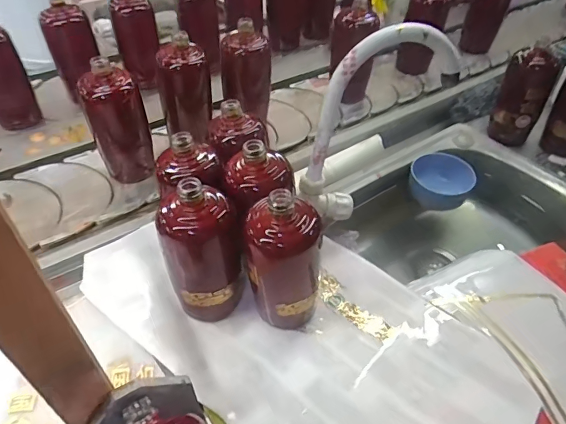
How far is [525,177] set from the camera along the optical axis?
784mm

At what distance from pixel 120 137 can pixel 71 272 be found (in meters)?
0.209

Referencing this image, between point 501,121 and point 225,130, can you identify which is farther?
point 501,121

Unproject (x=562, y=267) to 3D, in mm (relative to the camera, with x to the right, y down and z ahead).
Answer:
(391, 77, 596)

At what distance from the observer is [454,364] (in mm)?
486

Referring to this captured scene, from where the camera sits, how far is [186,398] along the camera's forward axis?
0.383 m

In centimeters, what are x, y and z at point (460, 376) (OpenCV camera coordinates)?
(19.8, 18.4, 47.7)

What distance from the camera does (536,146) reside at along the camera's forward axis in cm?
79.4

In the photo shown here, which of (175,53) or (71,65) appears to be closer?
(175,53)

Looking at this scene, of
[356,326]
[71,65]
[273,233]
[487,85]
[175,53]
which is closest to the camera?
[273,233]

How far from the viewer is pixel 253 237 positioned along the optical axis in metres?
0.421

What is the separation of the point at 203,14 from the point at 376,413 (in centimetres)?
77.6

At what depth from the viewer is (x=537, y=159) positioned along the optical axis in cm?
80.7

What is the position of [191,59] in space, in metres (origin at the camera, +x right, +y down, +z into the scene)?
(-0.137, -0.231, 0.643)

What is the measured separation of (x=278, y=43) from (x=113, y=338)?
2.530 ft

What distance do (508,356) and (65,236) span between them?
59.5cm

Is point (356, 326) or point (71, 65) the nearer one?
point (356, 326)

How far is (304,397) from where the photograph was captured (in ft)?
1.506

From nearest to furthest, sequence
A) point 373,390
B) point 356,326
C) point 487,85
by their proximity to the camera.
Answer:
1. point 373,390
2. point 356,326
3. point 487,85

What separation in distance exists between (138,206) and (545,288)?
23.05 inches

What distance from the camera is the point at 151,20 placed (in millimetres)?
820

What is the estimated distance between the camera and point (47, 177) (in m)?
0.681

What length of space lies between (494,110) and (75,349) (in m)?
0.825
